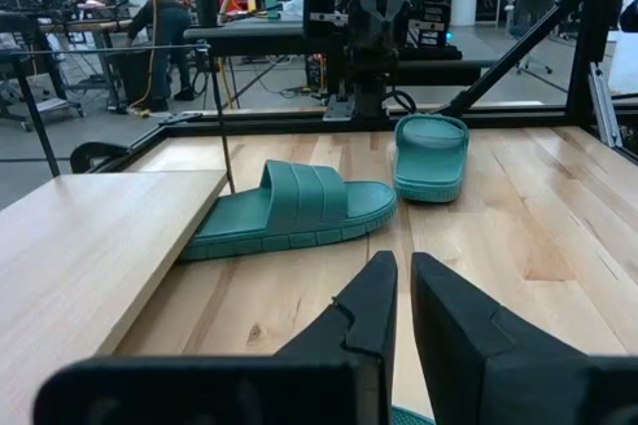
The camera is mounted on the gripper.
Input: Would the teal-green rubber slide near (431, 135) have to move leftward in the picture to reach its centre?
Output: Yes.
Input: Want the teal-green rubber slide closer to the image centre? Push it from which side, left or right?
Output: Right.
